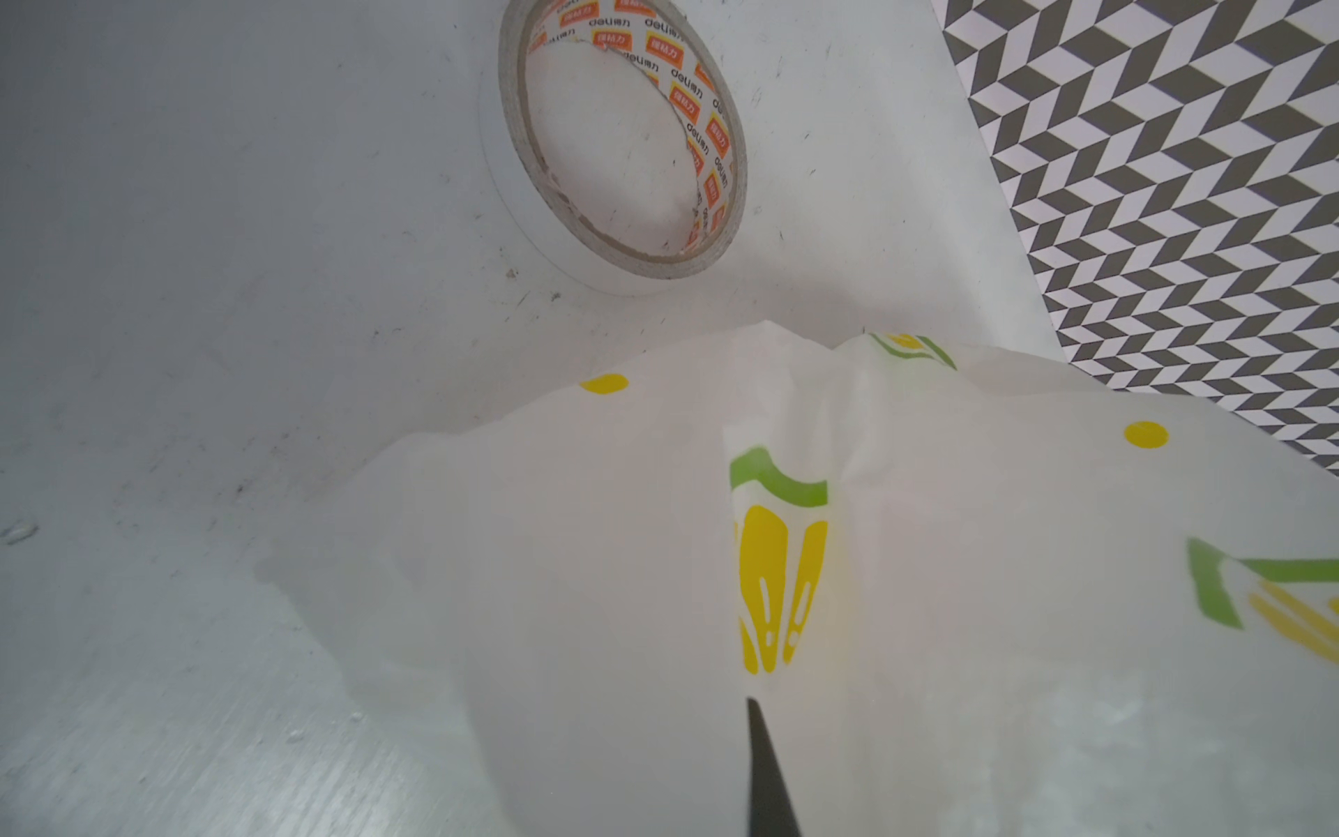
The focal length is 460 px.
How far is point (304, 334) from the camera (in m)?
0.126
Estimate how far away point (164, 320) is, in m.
0.111
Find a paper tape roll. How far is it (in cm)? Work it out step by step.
Location: (644, 30)
Opposite edges: (484, 147), (744, 147)
Span in pixels = 744 - 484 = 260 px
Physical span ≈ 9.5 cm
Distance from the camera = focal length * physical span / span in pixels = 460 * 9.5 / 260 = 16.8 cm
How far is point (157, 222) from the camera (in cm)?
11.1
